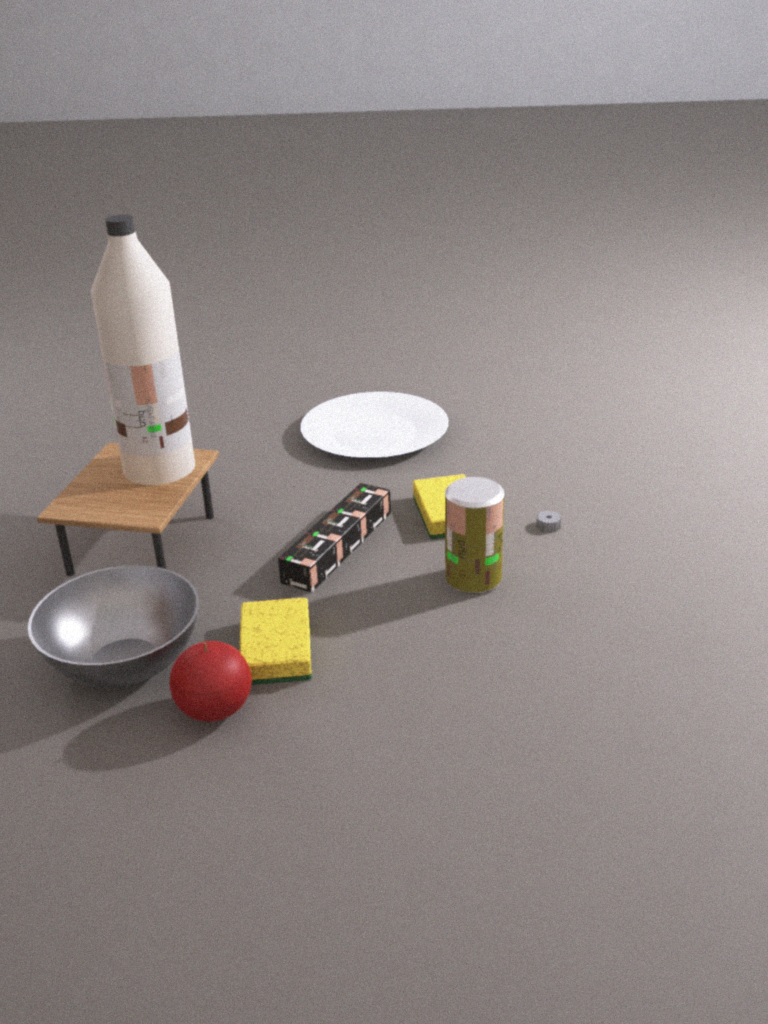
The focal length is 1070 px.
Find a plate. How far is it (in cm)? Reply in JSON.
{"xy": [374, 424], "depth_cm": 161.1}
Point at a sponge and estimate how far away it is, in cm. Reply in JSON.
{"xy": [276, 640], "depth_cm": 112.4}
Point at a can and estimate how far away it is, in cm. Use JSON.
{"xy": [474, 534], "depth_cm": 118.5}
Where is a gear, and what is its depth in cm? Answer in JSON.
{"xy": [548, 521], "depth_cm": 133.5}
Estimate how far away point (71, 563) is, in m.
1.286
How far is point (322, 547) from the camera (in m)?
1.260
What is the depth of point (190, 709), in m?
1.026
